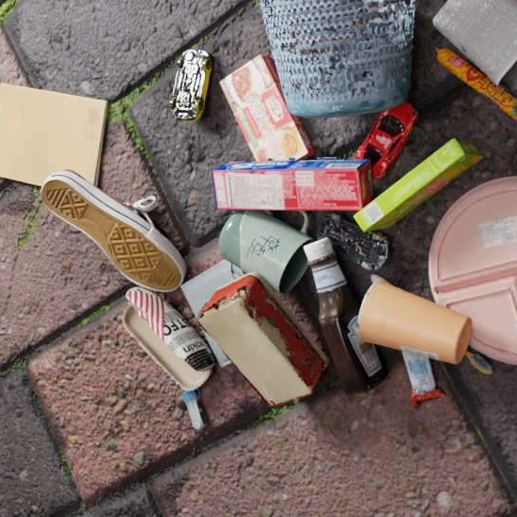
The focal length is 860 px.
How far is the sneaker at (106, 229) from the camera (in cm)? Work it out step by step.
Opposite edges: (55, 171), (182, 284)
True span parallel to the image plane ≈ 24.3 cm
Span in pixels = √((182 − 55)² + (284 − 171)²) = 170 px
Depth = focal length × true span / span in pixels = 860 × 24.3 / 170 = 122.9 cm
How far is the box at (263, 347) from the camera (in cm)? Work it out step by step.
Opposite edges: (220, 288), (311, 394)
True span parallel to the image plane ≈ 18.0 cm
Span in pixels = √((311 − 220)² + (394 − 288)²) = 140 px
Depth = focal length × true span / span in pixels = 860 × 18.0 / 140 = 110.6 cm
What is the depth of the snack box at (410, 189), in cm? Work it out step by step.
Opposite edges: (361, 228), (473, 143)
True span parallel to the image plane ≈ 17.1 cm
Span in pixels = √((473 − 361)² + (228 − 143)²) = 141 px
Depth = focal length × true span / span in pixels = 860 × 17.1 / 141 = 104.3 cm
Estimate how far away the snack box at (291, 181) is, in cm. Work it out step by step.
Opposite edges: (212, 184), (371, 184)
True span parallel to the image plane ≈ 20.5 cm
Span in pixels = 371 − 212 = 159 px
Depth = focal length × true span / span in pixels = 860 × 20.5 / 159 = 110.9 cm
